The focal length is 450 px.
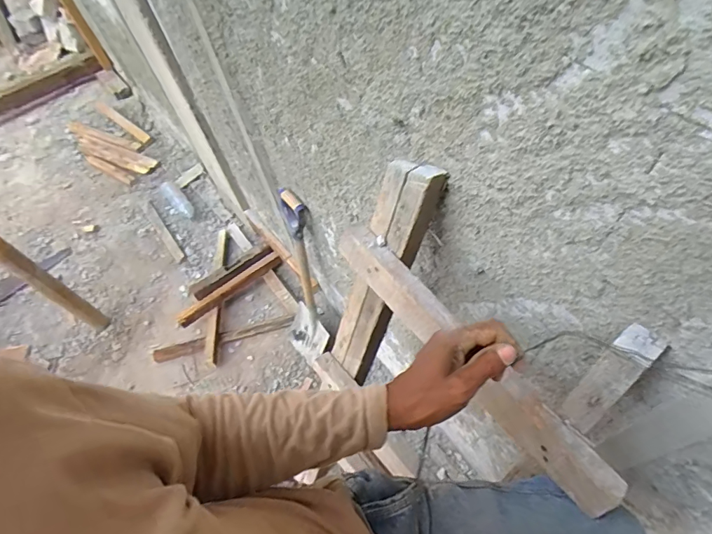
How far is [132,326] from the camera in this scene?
1986 mm

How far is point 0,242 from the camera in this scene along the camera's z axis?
155.5 cm

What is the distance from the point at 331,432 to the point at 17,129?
268.1 cm

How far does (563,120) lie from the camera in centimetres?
41.7

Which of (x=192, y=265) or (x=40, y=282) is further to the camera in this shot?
(x=192, y=265)

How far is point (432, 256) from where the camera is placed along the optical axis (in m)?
0.843

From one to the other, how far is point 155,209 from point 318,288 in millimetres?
978

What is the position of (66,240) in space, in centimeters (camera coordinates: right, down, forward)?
(-133.2, -12.4, 216.2)

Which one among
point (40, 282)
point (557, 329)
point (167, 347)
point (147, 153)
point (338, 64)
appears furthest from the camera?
point (147, 153)

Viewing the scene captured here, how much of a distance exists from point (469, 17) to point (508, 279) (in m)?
0.364

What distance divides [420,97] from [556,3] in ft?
0.761

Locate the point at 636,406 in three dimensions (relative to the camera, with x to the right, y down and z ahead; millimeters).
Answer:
(367, 182, 558)

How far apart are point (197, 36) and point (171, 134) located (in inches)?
48.18

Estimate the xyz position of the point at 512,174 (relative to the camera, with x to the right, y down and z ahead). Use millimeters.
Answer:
(187, -110, 518)

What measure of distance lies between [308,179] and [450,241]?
0.515 m

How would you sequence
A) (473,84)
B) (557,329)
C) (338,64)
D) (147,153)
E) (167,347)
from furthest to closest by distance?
1. (147,153)
2. (167,347)
3. (338,64)
4. (557,329)
5. (473,84)

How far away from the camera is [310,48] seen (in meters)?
0.731

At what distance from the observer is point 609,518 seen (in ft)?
1.676

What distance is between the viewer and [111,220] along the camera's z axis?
2.227m

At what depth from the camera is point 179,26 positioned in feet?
3.770

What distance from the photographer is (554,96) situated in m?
0.413

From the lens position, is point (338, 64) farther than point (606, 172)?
Yes

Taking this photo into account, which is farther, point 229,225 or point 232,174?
point 229,225
